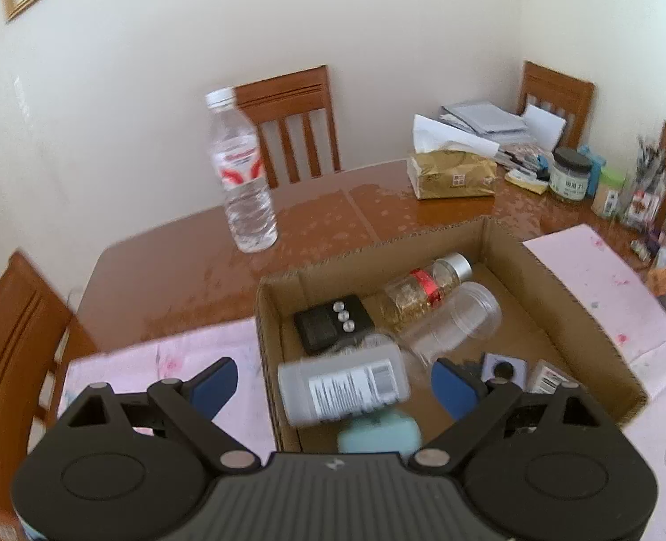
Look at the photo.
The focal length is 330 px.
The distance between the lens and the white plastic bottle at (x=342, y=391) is 197 mm.
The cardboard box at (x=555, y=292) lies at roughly 238 mm from the camera.
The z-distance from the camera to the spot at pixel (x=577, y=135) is 925 mm.
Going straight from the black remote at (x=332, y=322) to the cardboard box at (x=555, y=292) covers 206 mm.
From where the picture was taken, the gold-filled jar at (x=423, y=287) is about 278 mm away.
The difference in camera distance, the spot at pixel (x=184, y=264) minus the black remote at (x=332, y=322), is 145 mm.
